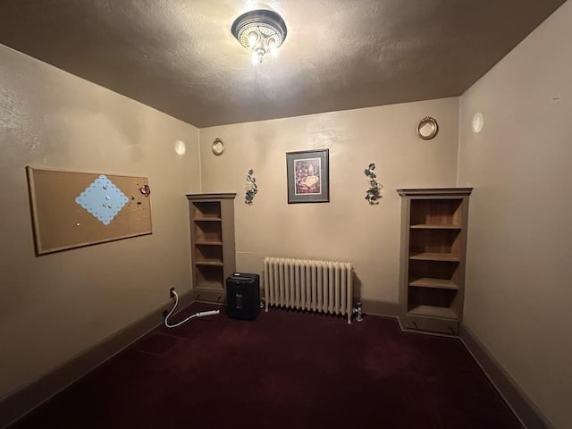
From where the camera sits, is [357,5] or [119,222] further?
[119,222]

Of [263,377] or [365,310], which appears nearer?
[263,377]

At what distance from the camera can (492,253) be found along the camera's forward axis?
1756 millimetres

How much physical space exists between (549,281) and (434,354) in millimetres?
1181

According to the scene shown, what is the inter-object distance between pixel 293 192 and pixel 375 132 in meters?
1.18

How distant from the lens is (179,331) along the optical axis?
2.43 meters

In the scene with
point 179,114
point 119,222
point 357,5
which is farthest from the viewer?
point 179,114

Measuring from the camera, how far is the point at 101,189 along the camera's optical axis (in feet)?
6.38

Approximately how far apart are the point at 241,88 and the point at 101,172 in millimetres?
1439

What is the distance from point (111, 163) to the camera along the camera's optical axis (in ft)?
6.68

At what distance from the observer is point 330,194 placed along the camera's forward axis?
2.73m

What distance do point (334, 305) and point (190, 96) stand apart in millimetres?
2696

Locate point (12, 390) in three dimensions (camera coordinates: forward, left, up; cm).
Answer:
(144, 177, -114)

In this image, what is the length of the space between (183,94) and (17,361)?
92.3 inches

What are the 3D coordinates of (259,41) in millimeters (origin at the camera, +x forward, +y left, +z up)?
(1301, 154, 1009)

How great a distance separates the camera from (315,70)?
1.73 meters

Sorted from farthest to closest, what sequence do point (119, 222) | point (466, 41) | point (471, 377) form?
point (119, 222) → point (471, 377) → point (466, 41)

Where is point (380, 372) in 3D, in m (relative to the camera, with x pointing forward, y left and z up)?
(1.82, -0.77, -1.29)

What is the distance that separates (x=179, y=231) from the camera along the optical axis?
2.88 metres

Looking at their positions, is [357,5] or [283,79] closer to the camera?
[357,5]

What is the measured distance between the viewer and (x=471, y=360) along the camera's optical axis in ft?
6.32

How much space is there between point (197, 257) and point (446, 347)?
302 cm

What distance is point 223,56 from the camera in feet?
5.08
